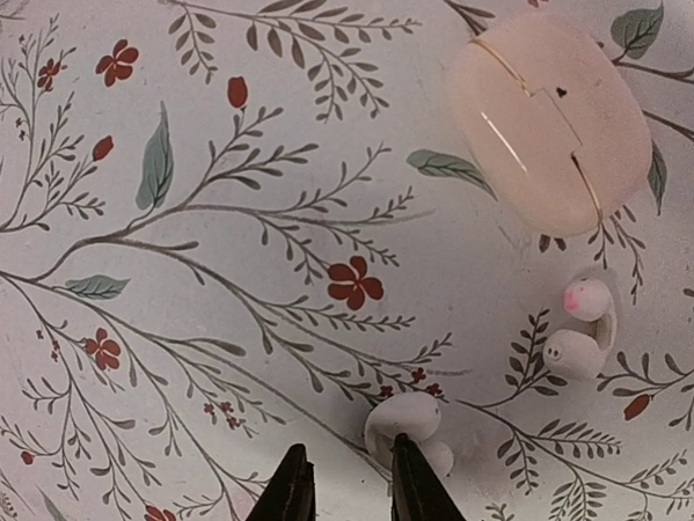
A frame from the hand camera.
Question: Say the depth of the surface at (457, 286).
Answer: ~101 millimeters.

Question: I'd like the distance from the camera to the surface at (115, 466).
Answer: ~119 millimeters.

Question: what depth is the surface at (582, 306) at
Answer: ~87 millimeters.

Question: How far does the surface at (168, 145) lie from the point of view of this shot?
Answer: ~104 millimeters.

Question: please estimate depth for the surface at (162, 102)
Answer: ~103 millimeters.

